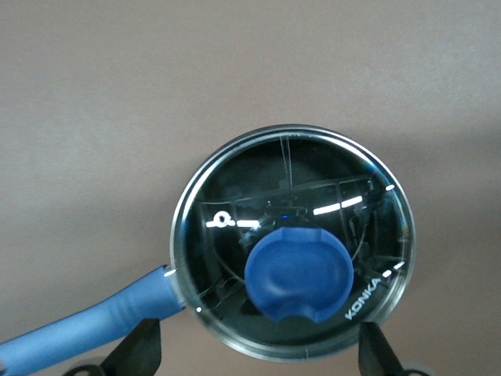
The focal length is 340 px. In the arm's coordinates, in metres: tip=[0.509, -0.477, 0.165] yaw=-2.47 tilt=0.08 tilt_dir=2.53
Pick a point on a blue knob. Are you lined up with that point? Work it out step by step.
Blue knob: at (298, 276)
Spot straight below the gripper: (262, 312)
Offset right in the image ~ 0.021 m
Offset up in the image ~ 0.020 m
Image right, in the arm's axes = (cos(yaw), sin(yaw)) = (cos(-2.47), sin(-2.47)) = (-0.783, -0.622)
Image up, in the arm's axes = (-sin(yaw), cos(yaw)) = (0.622, -0.783)
Move = offset right * image right + offset up * image up = 0.021 * (-0.783, -0.622) + 0.020 * (0.622, -0.783) = (-0.004, -0.029) m
Target = tip + move = (0.509, -0.477) + (-0.004, -0.029) = (0.505, -0.506) m
Distance to move = sqrt((-0.004)**2 + (-0.029)**2) = 0.029 m
Lined up (within 0.02 m)? 0.029 >= 0.02, so no
